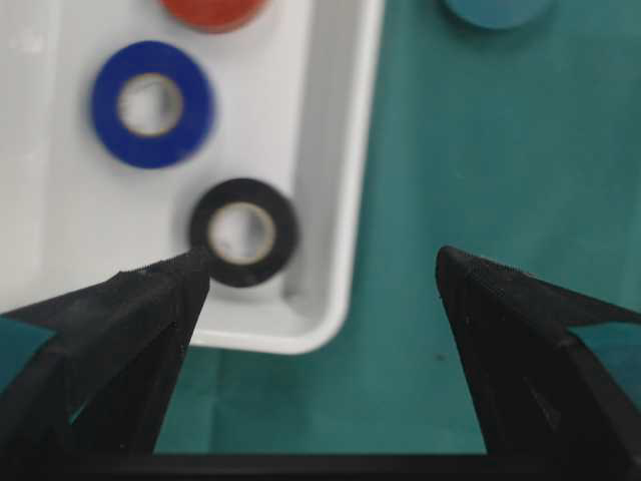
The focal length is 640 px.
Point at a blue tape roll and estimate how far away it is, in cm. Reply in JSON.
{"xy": [163, 149], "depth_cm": 37.8}
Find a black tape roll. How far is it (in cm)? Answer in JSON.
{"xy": [247, 192], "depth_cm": 38.0}
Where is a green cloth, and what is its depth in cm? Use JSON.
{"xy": [504, 157], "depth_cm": 39.0}
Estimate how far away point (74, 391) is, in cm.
9.5
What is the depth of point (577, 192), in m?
0.390
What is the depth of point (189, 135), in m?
0.376
